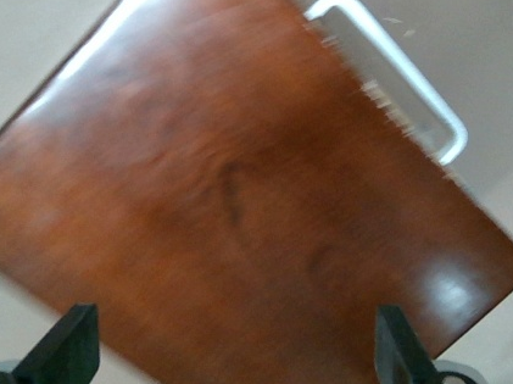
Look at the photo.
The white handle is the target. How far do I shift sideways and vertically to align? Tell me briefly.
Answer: Move the gripper 3.4in right and 6.8in up.
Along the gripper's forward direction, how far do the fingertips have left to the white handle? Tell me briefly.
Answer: Looks like 13.4in.
